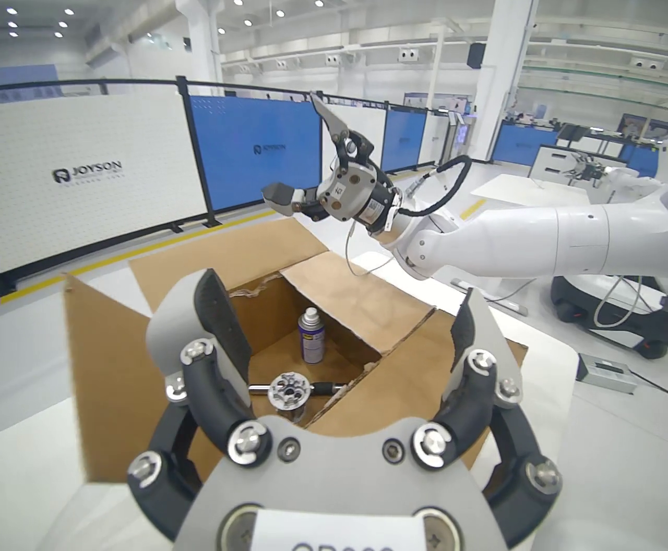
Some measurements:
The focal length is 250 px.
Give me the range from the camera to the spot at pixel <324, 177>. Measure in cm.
Roughly 323.4 centimetres.
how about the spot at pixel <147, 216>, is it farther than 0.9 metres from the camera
Yes
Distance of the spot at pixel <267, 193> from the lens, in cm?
Maybe 31.5 centimetres.
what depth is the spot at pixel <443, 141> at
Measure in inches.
It's 217.1 inches away.
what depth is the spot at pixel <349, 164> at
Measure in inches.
I'd estimate 11.1 inches.
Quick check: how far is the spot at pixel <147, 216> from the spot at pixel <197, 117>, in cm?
It comes to 87.7 centimetres.
